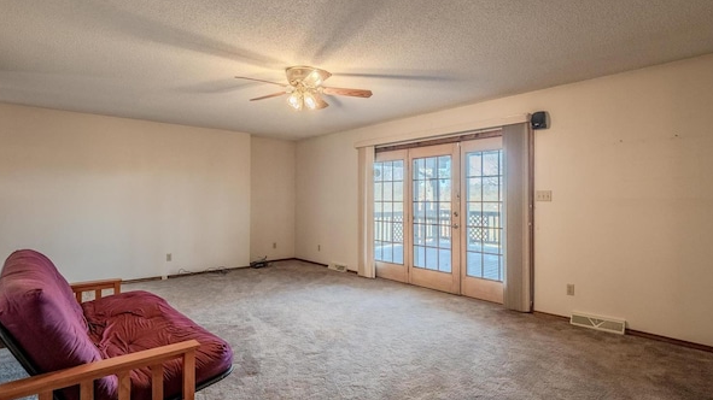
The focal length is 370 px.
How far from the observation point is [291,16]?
230cm

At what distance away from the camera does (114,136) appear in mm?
5256

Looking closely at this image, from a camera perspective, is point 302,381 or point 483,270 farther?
point 483,270

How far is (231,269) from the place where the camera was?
6.32 meters

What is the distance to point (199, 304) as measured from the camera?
14.0ft

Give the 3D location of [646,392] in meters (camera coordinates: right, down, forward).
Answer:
(1.81, 1.20, 2.28)

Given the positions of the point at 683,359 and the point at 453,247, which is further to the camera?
the point at 453,247

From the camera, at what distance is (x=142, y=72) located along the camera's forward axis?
3363mm

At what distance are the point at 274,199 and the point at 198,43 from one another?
4.59 meters

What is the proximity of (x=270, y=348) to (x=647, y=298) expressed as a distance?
3.24m

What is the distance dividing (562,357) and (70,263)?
575cm

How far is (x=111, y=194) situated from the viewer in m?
5.25

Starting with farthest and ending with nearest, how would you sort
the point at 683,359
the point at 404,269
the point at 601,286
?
the point at 404,269 → the point at 601,286 → the point at 683,359

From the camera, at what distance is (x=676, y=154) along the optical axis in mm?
3023

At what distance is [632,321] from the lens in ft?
10.7

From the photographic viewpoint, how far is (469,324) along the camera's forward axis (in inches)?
139

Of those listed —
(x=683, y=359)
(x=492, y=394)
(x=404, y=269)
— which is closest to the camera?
(x=492, y=394)

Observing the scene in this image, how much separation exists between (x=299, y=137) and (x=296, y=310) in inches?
149

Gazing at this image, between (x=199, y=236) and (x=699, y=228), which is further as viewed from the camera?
(x=199, y=236)

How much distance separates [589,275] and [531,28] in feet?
7.87

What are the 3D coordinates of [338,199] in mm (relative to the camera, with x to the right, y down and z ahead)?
(-304, -10, 6366)

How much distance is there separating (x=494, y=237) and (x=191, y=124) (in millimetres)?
4694

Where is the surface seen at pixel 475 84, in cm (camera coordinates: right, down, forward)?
(119, -114, 366)
